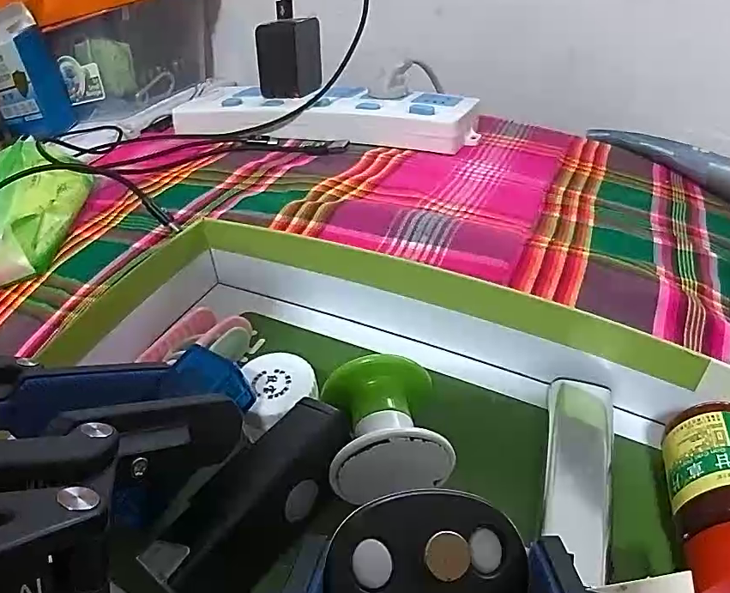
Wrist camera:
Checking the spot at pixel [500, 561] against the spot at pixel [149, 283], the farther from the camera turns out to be the spot at pixel [149, 283].
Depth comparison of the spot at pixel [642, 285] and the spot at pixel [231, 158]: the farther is the spot at pixel [231, 158].
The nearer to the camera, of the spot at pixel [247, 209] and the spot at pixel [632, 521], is the spot at pixel [632, 521].
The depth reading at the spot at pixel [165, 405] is 11.3 cm.
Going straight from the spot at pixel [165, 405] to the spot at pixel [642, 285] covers 20.4 cm.
